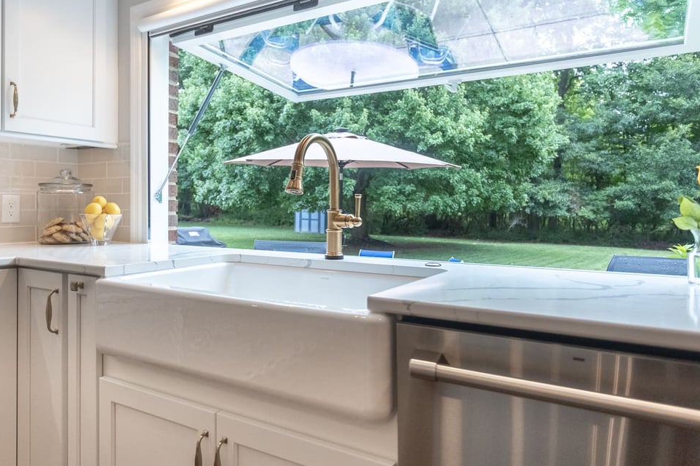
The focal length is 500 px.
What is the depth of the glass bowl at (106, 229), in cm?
210.4
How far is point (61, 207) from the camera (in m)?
2.283
